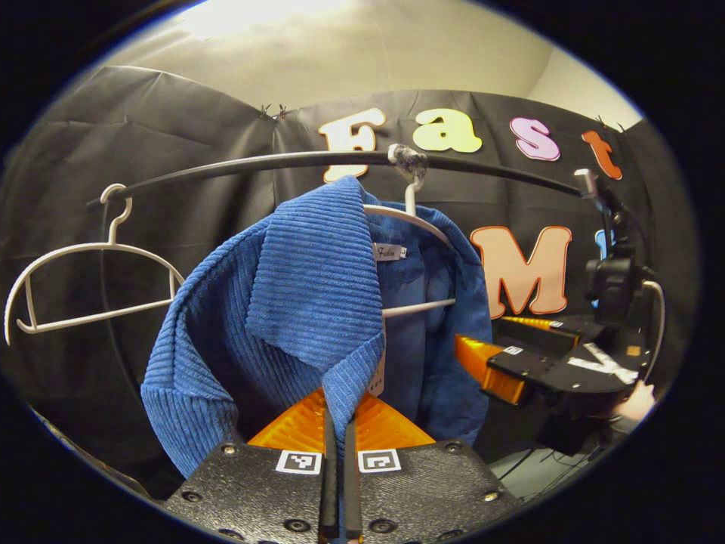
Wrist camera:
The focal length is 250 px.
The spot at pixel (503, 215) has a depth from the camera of 57.7 cm.
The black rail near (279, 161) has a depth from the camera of 21.1 cm.
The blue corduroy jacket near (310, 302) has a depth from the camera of 11.0 cm.
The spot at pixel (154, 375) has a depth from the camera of 6.3 cm.
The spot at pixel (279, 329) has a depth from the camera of 10.7 cm.
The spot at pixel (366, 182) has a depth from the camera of 78.7 cm.
